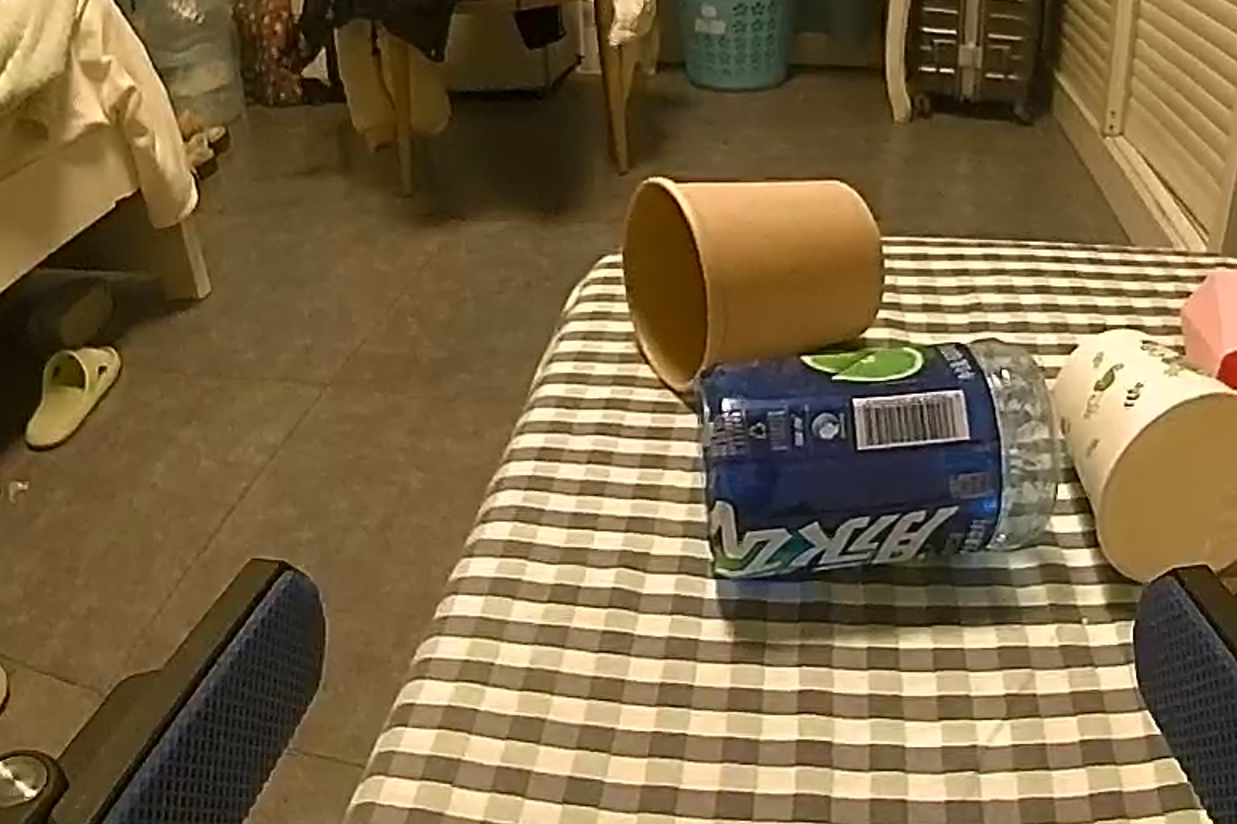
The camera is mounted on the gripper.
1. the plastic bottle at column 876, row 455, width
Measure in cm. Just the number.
7.1
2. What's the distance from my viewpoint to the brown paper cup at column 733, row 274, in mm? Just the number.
381
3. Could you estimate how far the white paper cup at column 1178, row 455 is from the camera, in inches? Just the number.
11.1
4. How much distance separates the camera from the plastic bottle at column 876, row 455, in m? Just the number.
0.288
